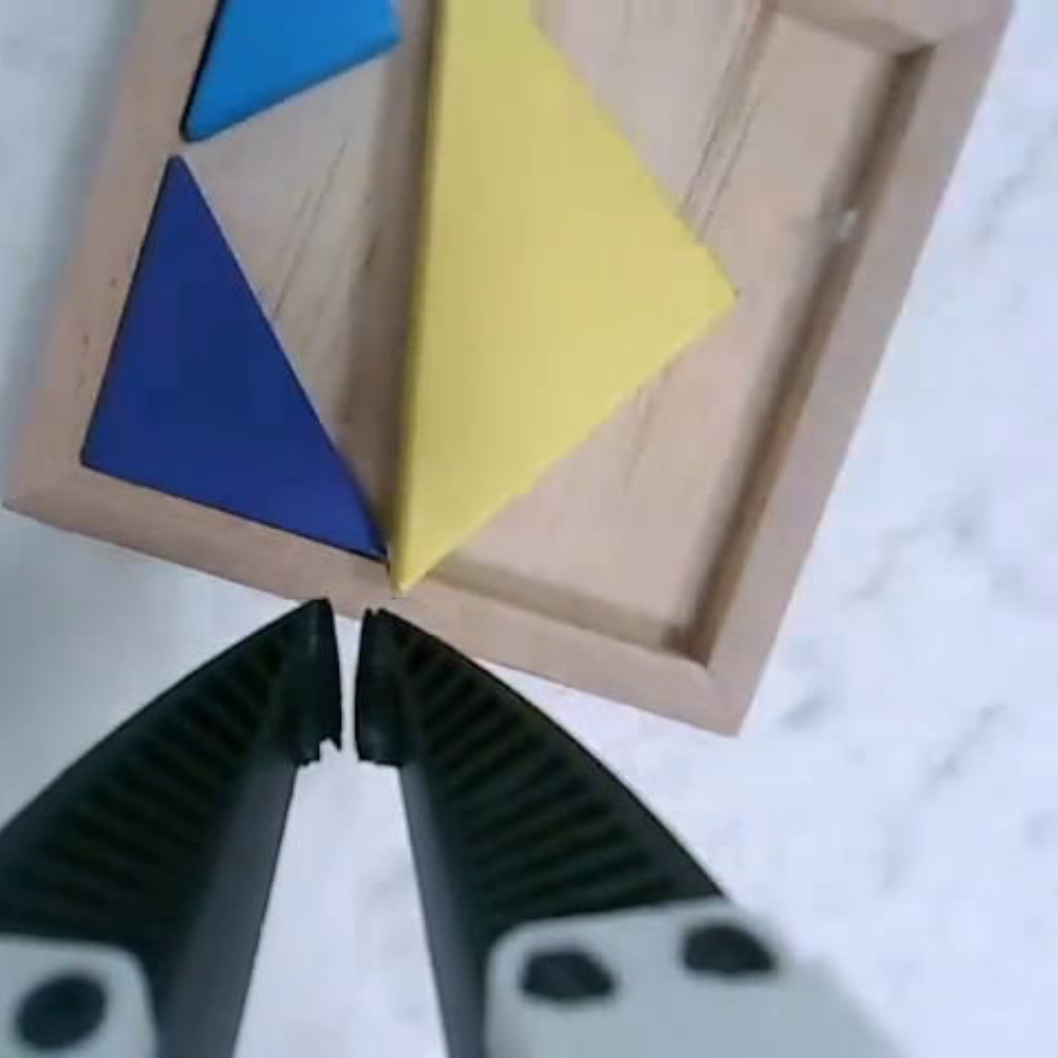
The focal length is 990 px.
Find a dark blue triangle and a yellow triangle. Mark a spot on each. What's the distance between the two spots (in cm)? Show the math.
Dark blue triangle: at (212, 408), depth ≈ 17.6 cm
Yellow triangle: at (534, 287), depth ≈ 17.4 cm
Gap in the image plane ≈ 6.1 cm
Depth gap = 17.6 − 17.4 = 0.2 cm
Straight-line distance = √(gap in the image plane² + depth gap²) = √(6.1² + 0.2²) = 6.1 cm
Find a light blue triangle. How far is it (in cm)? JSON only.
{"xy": [283, 58], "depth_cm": 17.1}
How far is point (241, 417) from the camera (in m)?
0.177
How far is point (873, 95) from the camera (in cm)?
17.8
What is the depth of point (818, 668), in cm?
19.2
